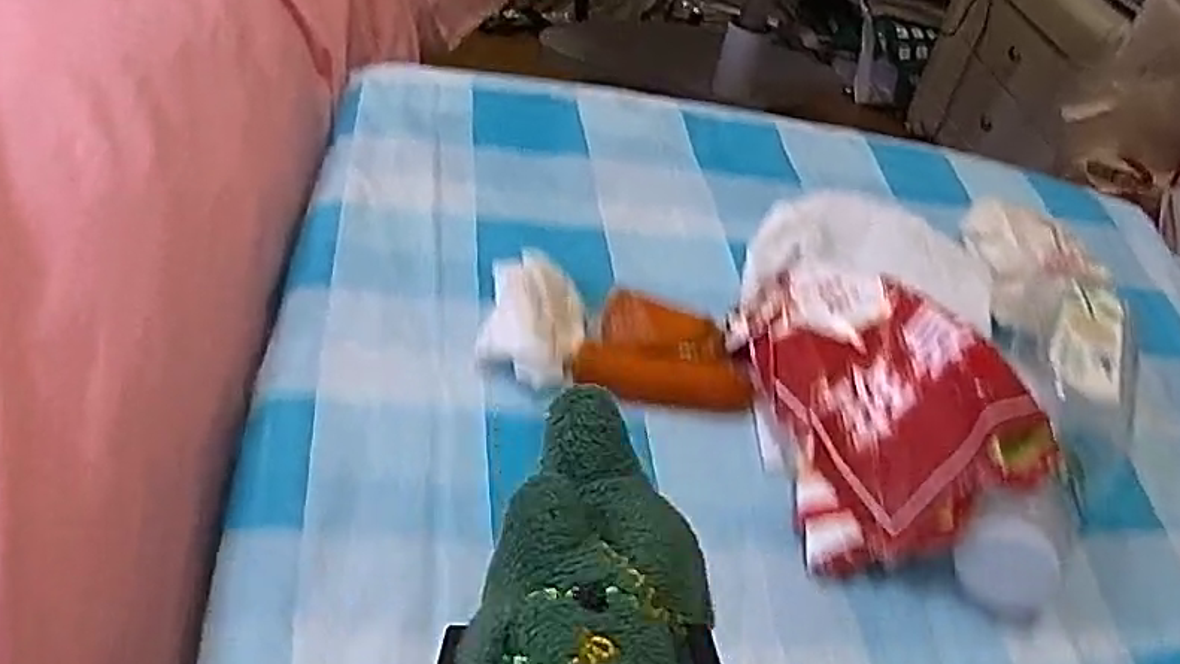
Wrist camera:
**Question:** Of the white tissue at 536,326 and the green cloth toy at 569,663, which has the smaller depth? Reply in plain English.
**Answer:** In this photo, of the white tissue at 536,326 and the green cloth toy at 569,663, the one closer to the camera is the green cloth toy.

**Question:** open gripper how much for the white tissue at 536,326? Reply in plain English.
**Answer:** From the image, the width of the white tissue at 536,326 is estimated at 3.5 cm.

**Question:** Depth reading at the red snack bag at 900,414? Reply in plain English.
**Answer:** The red snack bag at 900,414 appears at a camera distance of 29.4 cm.

